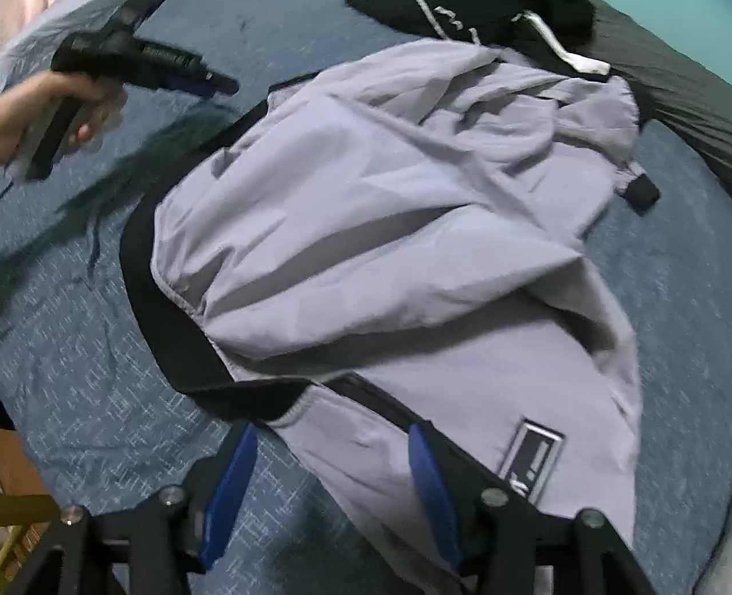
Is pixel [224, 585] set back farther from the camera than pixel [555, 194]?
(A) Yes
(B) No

(B)

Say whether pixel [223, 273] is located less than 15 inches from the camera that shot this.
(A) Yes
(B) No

(A)

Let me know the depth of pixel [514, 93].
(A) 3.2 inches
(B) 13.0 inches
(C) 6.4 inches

(B)

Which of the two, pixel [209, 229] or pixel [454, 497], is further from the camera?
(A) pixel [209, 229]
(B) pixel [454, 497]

(A)

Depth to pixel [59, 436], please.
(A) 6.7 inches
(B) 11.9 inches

(A)

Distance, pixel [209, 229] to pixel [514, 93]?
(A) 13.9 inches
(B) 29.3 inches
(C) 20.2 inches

(A)

